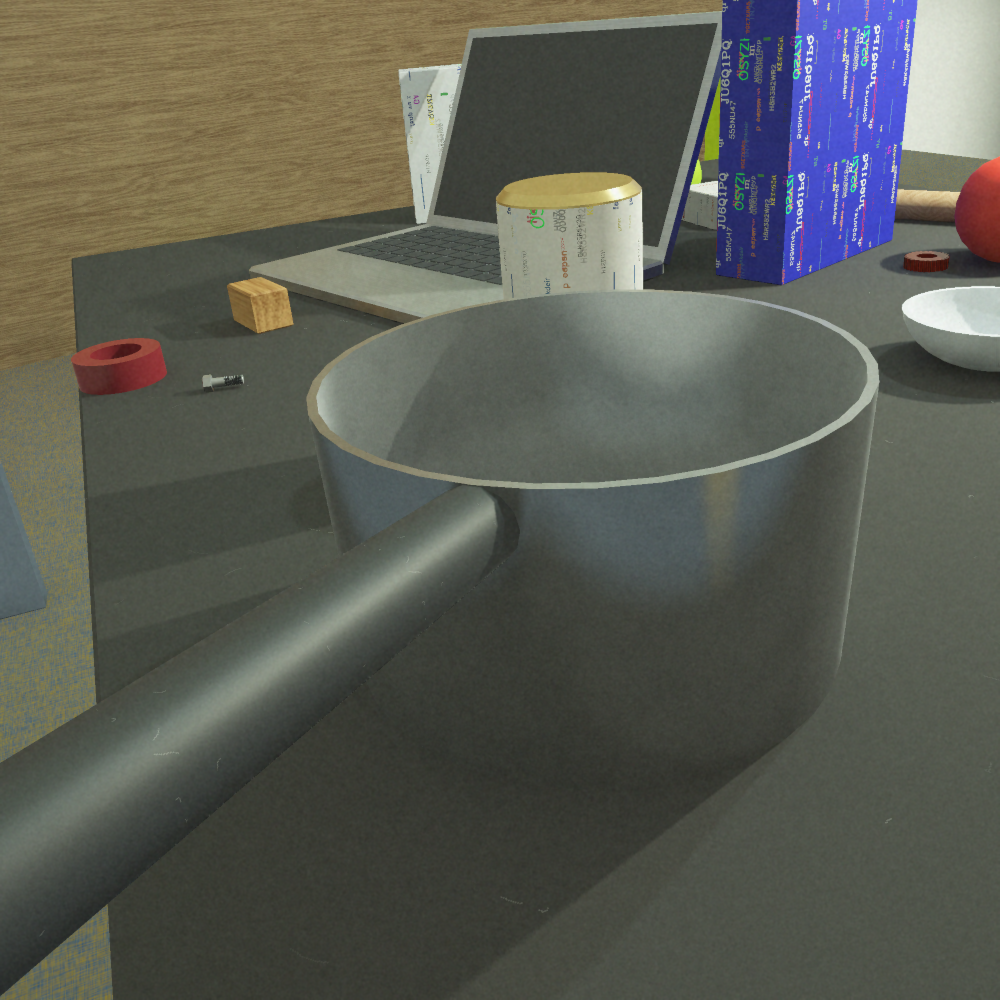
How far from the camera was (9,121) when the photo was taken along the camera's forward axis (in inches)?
125.10

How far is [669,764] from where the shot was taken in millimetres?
260

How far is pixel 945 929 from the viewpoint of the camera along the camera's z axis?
21.7 cm

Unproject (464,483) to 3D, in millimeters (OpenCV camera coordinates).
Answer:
(-8, -4, 225)

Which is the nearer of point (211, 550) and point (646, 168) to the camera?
point (211, 550)

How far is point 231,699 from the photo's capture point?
0.135m

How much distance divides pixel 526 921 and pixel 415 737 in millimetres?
73

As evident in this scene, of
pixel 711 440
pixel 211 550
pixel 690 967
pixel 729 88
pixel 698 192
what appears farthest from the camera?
pixel 698 192

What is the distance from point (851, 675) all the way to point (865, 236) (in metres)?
0.555

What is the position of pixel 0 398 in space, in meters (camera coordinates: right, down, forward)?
(-1.646, -0.334, 3.139)

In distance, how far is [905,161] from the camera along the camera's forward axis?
5.760 meters

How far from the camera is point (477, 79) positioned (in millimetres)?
901

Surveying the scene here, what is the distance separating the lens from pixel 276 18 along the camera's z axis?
356.9cm

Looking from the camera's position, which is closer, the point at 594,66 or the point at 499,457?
the point at 499,457

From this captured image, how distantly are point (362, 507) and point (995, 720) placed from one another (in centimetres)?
19.2

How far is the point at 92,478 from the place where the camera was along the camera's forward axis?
1.582ft

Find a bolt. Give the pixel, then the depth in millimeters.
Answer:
(220, 382), 583 millimeters
